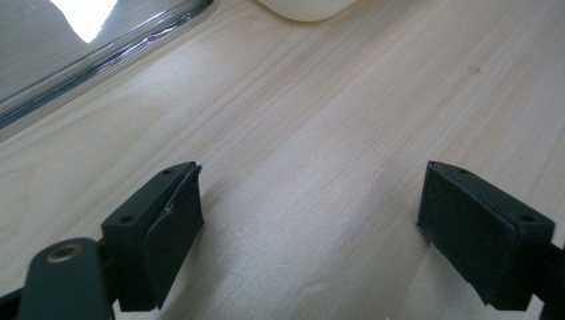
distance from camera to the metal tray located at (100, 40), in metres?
~0.147 m
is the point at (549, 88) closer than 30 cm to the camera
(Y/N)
Y
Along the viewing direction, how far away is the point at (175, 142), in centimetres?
~12.0 cm
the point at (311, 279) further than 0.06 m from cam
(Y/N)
Y
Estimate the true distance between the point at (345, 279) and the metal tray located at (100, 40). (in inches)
~6.3 in
